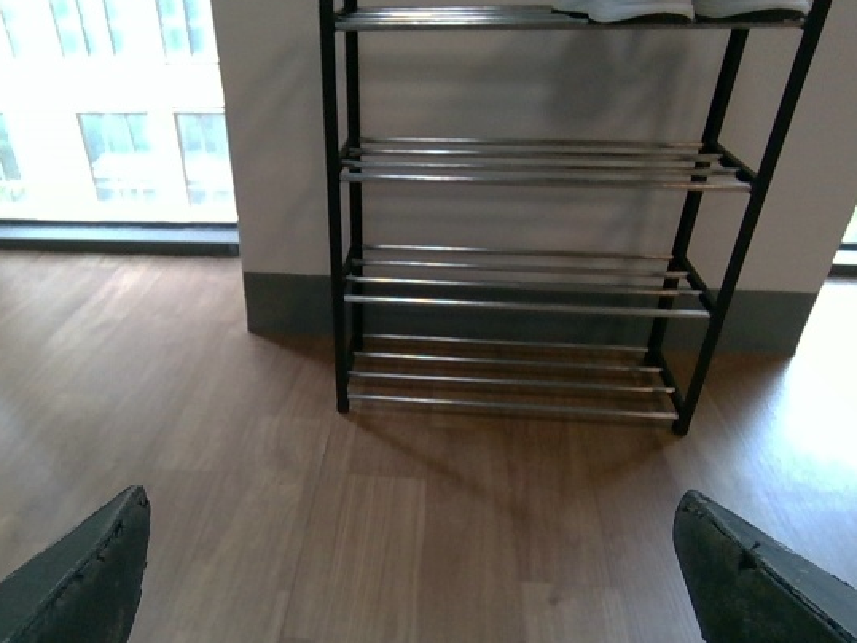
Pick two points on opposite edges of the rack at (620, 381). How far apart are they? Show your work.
Physical span ≈ 49.3 cm
Edges: (328, 205), (762, 205)
Span in the image = 762 - 328 = 434 px
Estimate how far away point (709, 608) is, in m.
0.088
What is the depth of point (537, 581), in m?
0.693
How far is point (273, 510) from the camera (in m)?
0.785
